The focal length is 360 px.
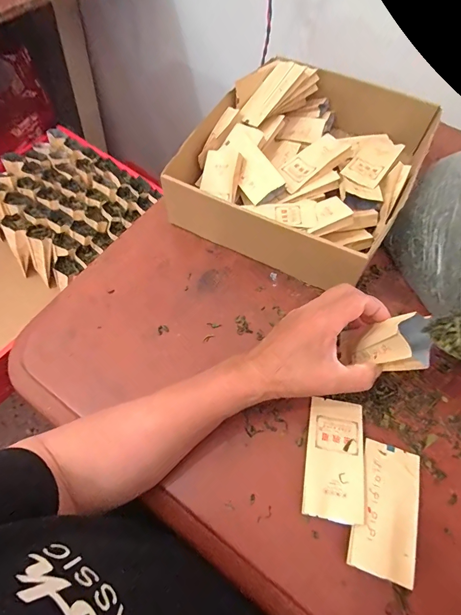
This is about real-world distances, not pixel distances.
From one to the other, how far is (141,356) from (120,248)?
0.528 ft

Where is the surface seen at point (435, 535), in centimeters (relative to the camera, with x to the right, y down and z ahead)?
(18.4, 20.5, 32.1)

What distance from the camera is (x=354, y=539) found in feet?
1.025

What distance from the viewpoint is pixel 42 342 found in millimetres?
426

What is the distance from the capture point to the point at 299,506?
33.4 cm

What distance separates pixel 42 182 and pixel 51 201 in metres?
0.047

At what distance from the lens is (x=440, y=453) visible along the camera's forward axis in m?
0.354

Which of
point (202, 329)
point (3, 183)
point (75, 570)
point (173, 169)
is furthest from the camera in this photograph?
point (3, 183)

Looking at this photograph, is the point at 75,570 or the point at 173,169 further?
the point at 173,169

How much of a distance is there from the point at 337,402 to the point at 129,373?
231mm

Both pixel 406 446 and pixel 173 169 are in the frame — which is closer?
pixel 406 446

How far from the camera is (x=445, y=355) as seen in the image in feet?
1.320

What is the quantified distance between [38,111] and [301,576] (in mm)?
1093

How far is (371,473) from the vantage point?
338mm

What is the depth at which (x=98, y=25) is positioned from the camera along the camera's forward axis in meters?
0.942

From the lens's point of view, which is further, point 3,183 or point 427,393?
point 3,183

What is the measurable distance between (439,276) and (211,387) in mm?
273

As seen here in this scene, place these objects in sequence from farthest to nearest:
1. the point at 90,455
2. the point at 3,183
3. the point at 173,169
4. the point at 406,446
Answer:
the point at 3,183
the point at 173,169
the point at 406,446
the point at 90,455

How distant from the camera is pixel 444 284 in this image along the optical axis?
37.7cm

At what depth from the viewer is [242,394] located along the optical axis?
316 mm

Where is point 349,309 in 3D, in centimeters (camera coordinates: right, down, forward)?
(10.6, 0.2, 31.7)

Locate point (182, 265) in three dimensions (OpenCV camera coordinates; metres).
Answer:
(-0.063, -0.055, 0.469)

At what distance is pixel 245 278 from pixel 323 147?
0.739ft
